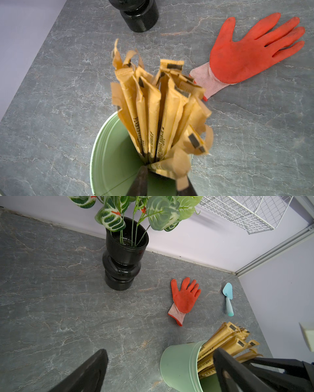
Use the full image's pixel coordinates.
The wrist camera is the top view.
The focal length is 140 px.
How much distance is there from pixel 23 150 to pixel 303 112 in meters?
0.646

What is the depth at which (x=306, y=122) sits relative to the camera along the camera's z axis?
0.739ft

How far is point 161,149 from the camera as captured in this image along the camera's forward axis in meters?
0.103

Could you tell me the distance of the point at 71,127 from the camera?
0.353 metres

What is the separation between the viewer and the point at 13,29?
41.4cm

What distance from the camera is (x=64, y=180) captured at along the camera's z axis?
0.323 m

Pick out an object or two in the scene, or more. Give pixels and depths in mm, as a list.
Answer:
- red glove (254, 49): 266 mm

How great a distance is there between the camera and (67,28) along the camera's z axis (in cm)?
45.4

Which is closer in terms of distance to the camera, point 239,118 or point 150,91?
point 150,91

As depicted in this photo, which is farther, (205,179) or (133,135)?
(205,179)

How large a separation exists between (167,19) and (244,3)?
0.586 feet

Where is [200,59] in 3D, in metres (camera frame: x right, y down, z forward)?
(0.098, -0.082, 0.304)

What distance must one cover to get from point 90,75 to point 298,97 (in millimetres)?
463

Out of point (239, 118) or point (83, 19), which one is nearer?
point (239, 118)

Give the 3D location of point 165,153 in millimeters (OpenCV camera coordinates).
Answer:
(7, 38, 100)

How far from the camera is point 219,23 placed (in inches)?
12.30

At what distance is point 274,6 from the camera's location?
288 millimetres

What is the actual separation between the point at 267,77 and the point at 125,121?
0.294m
